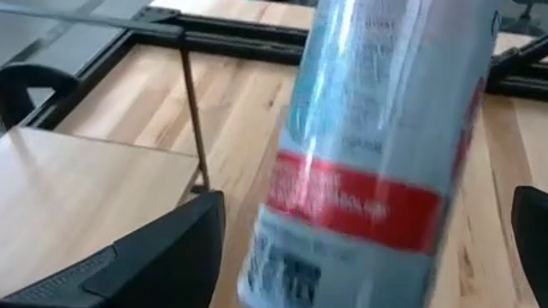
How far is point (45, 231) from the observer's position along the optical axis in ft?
1.20

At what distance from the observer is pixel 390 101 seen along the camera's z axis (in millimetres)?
109

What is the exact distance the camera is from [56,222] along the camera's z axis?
1.223 feet

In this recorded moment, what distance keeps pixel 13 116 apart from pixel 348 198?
0.53 meters

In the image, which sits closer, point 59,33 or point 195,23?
point 195,23

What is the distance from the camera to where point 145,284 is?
7.1 centimetres

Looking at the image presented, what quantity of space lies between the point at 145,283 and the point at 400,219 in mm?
63

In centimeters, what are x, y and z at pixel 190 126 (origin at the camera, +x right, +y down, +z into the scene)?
(-9.8, -3.3, 52.7)

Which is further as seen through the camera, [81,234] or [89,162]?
[89,162]

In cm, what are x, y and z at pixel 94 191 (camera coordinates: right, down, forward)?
(-15.4, 3.2, 39.5)

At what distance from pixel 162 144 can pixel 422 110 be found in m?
0.43

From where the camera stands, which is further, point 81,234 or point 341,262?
point 81,234

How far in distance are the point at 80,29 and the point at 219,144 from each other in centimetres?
228.7

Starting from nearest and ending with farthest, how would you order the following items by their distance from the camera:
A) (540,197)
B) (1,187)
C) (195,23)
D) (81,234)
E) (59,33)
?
1. (540,197)
2. (81,234)
3. (1,187)
4. (195,23)
5. (59,33)

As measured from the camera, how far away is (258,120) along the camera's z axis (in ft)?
1.75

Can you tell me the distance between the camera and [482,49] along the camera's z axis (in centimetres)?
11.4

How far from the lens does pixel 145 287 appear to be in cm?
7.1

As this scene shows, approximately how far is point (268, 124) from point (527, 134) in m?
0.32

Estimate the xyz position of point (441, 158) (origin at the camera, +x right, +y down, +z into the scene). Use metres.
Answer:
(0.045, 0.001, 0.111)

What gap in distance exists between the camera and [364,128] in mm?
110

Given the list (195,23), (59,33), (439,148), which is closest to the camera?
(439,148)

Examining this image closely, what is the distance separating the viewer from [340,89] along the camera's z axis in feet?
0.37

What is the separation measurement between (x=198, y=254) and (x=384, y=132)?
0.05 meters
